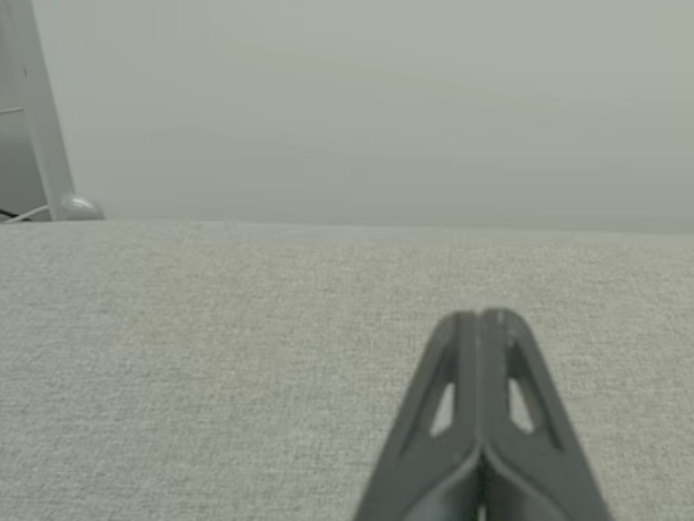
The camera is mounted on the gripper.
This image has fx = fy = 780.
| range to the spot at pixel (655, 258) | 415 millimeters |
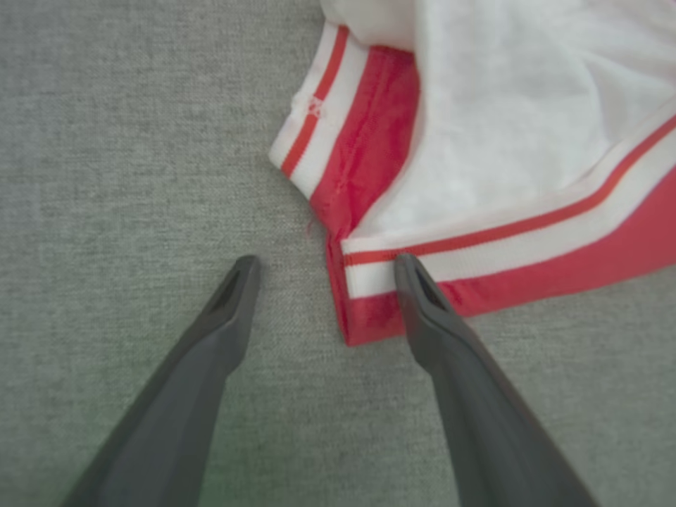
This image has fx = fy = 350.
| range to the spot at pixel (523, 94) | 101 millimeters |
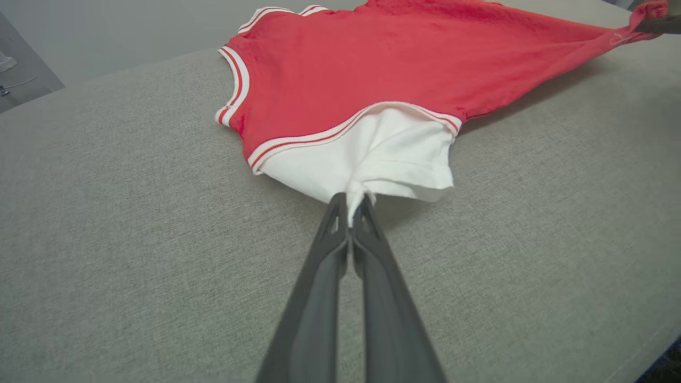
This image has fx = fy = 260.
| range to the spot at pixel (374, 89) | 249 millimeters |
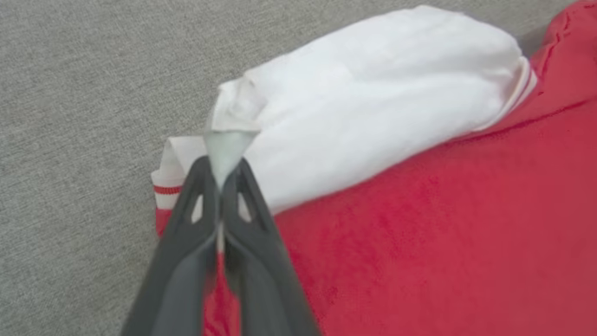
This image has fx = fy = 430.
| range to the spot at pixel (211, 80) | 206 millimeters |
